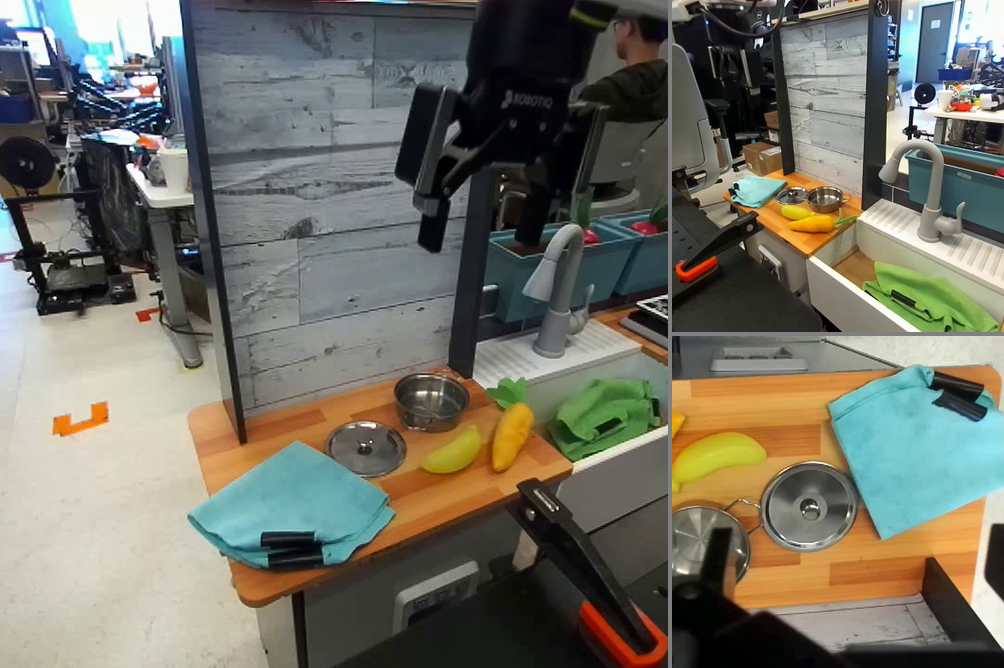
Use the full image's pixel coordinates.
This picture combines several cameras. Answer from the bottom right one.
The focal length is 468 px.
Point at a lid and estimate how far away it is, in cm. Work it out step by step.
Location: (809, 495)
Opposite edges: (766, 532), (850, 482)
Apparent span = √((850 − 766)² + (532 − 482)²) = 98 px
Real span ≈ 9.7 cm
Depth = focal length × real span ÷ apparent span = 468 × 9.7 ÷ 98 = 46.3 cm
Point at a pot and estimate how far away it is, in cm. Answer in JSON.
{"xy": [688, 537], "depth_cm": 46.4}
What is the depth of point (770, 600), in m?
0.50
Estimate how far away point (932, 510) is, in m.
0.45
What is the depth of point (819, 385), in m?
0.43
